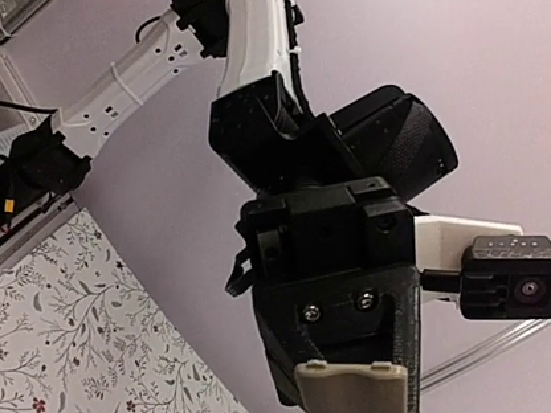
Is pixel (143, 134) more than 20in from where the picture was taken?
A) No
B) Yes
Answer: B
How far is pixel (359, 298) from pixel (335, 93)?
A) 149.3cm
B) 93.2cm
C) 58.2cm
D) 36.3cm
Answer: C
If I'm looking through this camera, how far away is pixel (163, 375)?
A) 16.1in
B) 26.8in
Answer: B
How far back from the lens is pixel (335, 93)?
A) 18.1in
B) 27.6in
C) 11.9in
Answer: B
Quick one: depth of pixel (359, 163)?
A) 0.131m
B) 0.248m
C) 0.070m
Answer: B
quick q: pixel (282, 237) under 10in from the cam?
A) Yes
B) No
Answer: A
